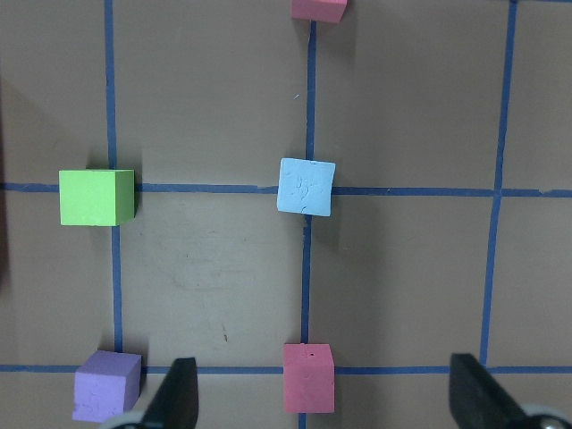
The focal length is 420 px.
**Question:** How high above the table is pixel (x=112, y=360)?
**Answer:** 3.2 cm

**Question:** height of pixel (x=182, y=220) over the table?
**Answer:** 0.0 cm

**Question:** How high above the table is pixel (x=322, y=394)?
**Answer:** 7.2 cm

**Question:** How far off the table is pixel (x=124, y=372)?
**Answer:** 5.6 cm

